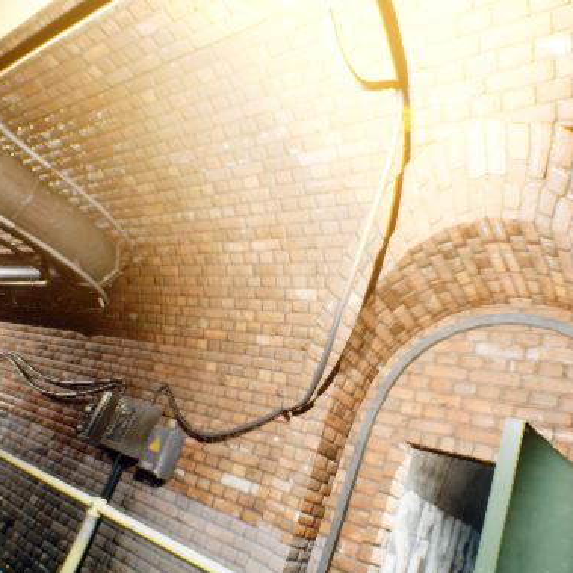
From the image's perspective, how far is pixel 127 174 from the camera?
4473 mm

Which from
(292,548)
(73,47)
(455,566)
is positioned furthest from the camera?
(455,566)

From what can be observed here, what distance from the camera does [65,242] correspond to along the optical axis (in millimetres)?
3699

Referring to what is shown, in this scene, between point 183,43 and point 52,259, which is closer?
point 183,43

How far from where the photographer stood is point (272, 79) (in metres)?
3.09

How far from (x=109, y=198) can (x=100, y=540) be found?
311 cm

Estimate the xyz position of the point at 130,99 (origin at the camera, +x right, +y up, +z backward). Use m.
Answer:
(-1.15, 1.37, -3.84)

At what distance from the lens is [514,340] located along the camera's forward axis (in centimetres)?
306

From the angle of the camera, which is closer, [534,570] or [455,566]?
[534,570]

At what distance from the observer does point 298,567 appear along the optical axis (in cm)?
292

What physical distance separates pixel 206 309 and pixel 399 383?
184 centimetres

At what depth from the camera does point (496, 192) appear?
98.3 inches

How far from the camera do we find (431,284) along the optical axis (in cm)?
313

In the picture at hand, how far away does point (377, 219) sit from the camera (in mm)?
3020

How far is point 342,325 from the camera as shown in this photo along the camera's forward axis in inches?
125

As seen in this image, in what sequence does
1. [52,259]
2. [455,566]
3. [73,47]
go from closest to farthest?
1. [73,47]
2. [52,259]
3. [455,566]

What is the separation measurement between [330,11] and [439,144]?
36.0 inches

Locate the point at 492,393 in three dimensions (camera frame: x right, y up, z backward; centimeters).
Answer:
(130, -68, -295)

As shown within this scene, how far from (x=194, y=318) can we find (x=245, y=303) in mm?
667

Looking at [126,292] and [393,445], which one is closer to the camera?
[393,445]

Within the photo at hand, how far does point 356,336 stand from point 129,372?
2.72 m

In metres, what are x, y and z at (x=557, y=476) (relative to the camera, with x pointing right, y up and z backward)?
(1.20, -0.85, -2.02)

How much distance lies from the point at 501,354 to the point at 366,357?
0.88 m
